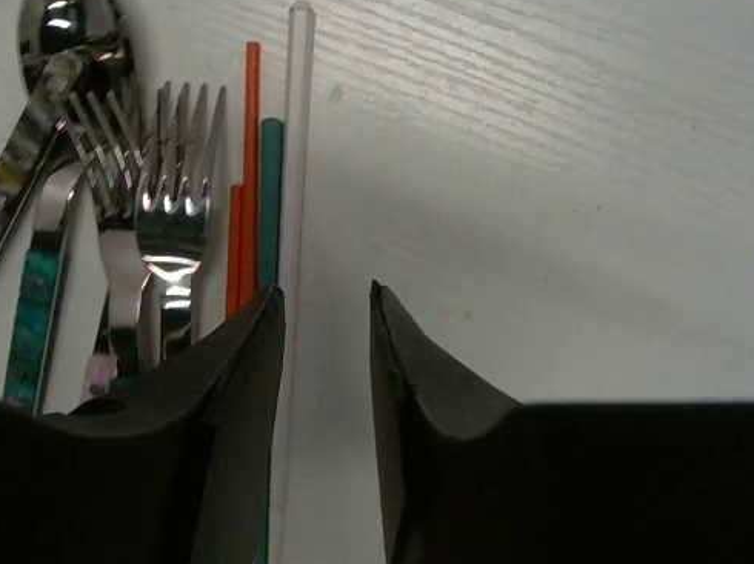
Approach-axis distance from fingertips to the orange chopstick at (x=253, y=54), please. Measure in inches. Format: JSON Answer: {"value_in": 3.6}
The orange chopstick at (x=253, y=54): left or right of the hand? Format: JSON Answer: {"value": "left"}
